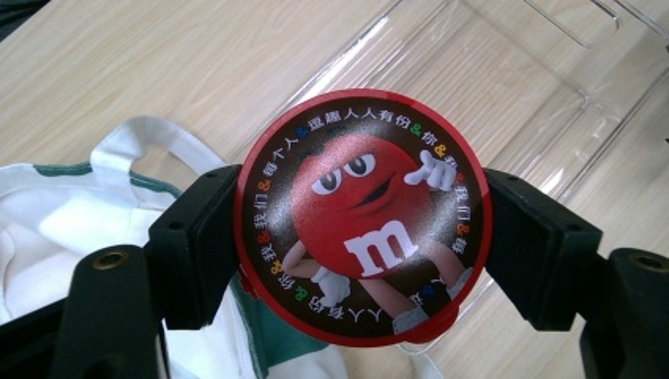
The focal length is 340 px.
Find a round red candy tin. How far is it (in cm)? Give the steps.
Location: (363, 213)
Edges: (234, 217), (491, 217)
Size in pixels = 491 − 234 = 257 px
True size ≈ 6.5 cm
Distance from the camera = focal length × true size / size in pixels = 340 × 6.5 / 257 = 8.6 cm
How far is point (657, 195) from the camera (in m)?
0.276
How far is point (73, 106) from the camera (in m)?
0.296
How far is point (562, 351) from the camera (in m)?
0.259
